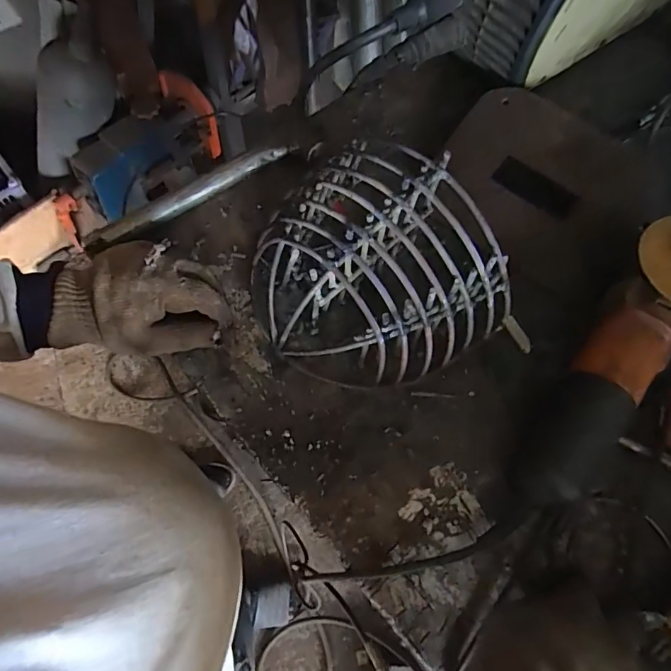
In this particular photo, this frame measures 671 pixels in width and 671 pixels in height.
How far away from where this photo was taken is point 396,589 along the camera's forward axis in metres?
0.369

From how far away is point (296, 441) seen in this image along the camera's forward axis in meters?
0.402

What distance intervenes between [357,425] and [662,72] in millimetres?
632

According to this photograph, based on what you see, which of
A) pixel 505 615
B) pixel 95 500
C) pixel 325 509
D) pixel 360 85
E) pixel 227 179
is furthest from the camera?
pixel 360 85

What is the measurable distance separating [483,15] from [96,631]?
2.070 ft

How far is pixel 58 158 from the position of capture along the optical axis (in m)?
1.251

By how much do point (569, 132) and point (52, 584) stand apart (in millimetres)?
588

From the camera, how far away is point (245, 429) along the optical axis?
402 mm

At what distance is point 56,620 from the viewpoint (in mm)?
200

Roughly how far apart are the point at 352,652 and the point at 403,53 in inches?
47.24

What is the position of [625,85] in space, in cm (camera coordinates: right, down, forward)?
(36.8, -31.8, 59.4)

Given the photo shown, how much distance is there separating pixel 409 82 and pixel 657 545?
538 mm

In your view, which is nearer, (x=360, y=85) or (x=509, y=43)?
(x=509, y=43)

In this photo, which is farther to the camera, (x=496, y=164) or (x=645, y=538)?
(x=496, y=164)

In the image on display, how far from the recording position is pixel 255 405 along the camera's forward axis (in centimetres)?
41.1

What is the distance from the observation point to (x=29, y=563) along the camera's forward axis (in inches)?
8.21

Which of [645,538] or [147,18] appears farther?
[147,18]

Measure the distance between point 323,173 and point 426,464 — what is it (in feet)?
0.901

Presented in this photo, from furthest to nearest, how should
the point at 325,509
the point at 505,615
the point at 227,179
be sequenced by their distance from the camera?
the point at 227,179, the point at 325,509, the point at 505,615

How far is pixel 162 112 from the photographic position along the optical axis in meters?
1.123

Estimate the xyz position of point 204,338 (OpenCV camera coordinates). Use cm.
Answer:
(-11.1, 0.3, 39.8)

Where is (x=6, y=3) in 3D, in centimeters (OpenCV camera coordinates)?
(-85.8, -86.4, 121.9)

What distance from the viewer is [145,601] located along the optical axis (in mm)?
241
